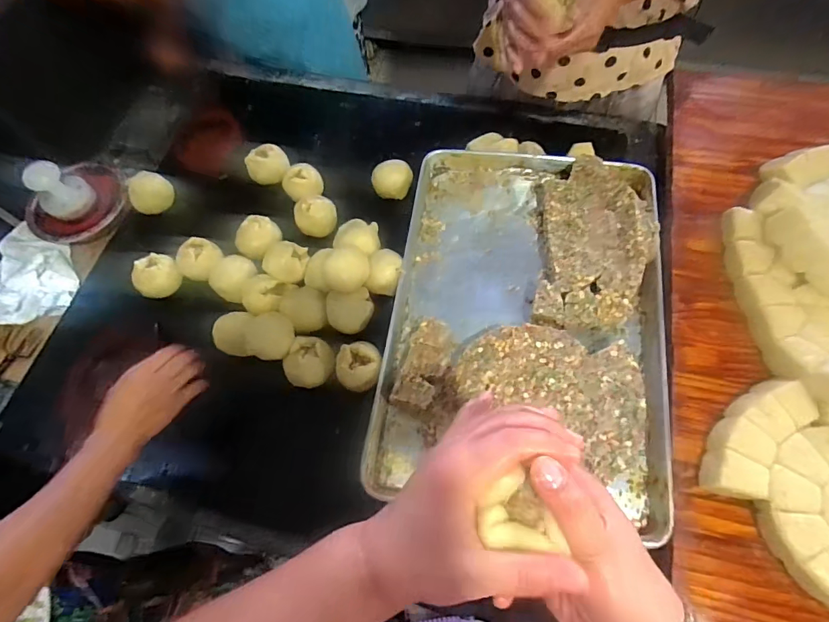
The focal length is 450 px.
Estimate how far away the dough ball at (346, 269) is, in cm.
70.8
